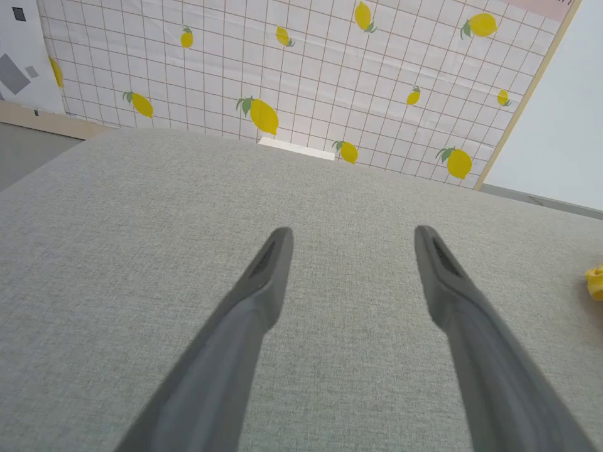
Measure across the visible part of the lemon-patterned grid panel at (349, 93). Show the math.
True size ≈ 129.6 cm
Edges: (61, 93), (525, 93)
Size in pixels = 525 - 61 = 464 px
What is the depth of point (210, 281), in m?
0.200
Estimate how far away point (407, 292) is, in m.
0.227
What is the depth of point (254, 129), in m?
0.893
